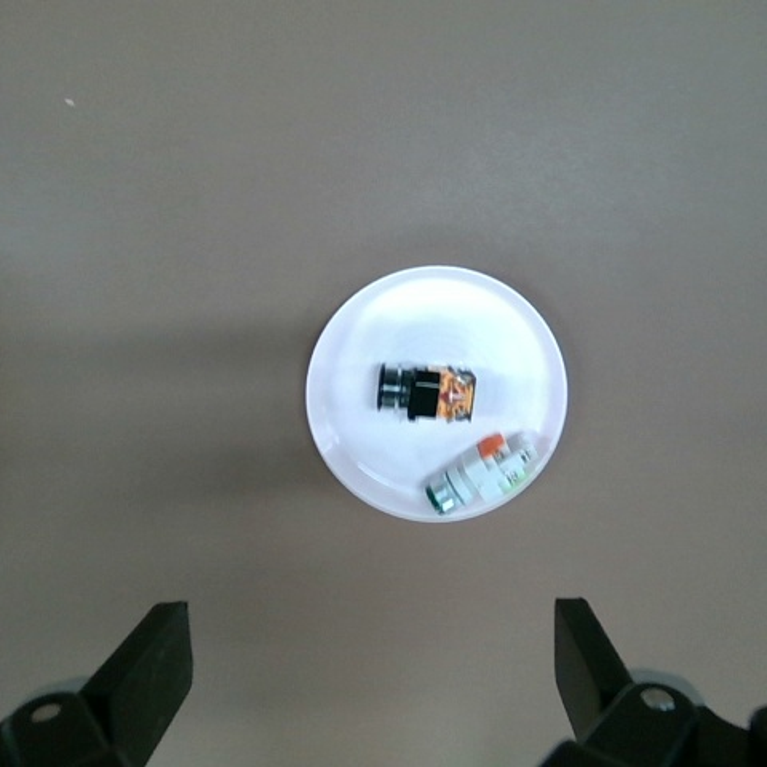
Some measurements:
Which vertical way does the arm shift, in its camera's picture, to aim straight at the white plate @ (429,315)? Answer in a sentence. Judging by the wrist camera, the tool tip reaches alignment with the white plate by moving up.
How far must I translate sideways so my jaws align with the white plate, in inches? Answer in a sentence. The TCP must translate sideways to align with the white plate, by 1.0 inches to the right.
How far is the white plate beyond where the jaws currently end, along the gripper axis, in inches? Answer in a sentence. In the gripper's forward direction, the gap from the tips to the white plate measures 11.2 inches.
